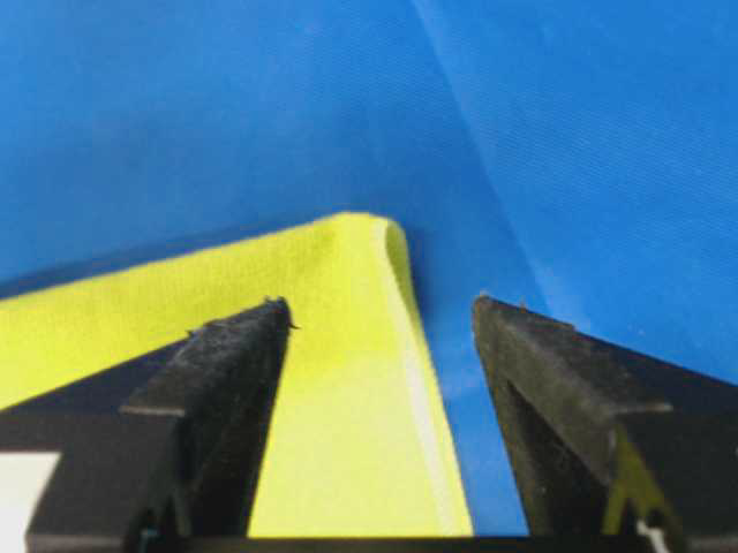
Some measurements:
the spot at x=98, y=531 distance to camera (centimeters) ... 7.7
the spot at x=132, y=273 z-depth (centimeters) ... 25.7
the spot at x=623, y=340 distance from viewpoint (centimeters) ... 26.5
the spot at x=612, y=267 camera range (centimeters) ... 26.9
